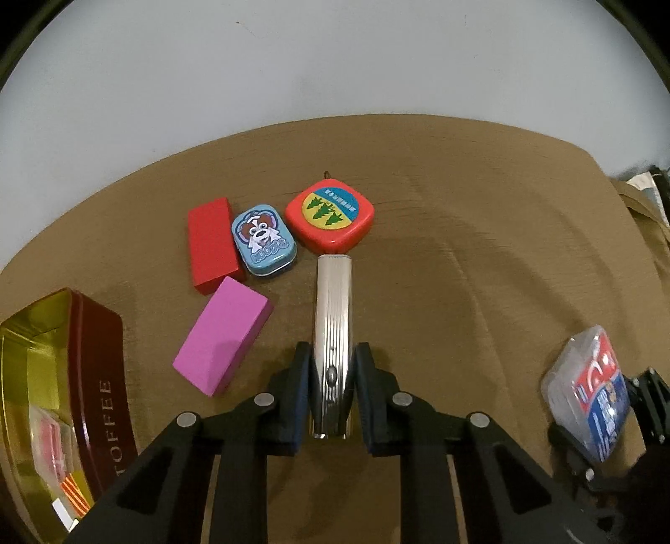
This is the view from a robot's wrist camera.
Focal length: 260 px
The scene depth at pixel [139, 334] is 13.9 centimetres.
Pixel [515, 269] has a depth from the camera of 16.4 centimetres.
The scene depth at pixel [318, 346] is 10.6 centimetres.
